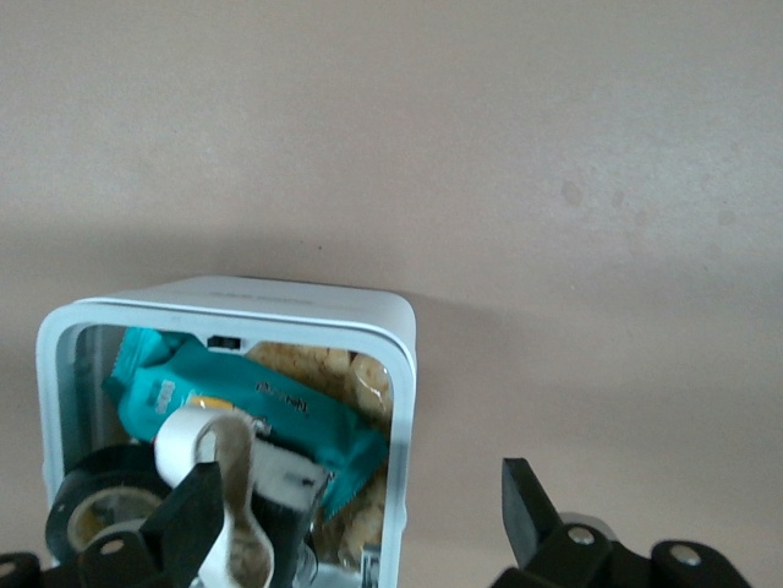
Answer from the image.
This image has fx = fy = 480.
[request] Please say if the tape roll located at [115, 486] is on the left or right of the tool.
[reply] left
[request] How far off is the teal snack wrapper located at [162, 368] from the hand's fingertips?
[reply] 9 centimetres
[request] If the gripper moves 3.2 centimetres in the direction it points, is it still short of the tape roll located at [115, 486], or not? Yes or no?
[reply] no
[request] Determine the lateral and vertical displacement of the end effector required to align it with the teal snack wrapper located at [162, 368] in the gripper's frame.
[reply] left 8 centimetres, then up 3 centimetres
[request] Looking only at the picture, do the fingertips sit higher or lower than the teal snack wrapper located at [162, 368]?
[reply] lower
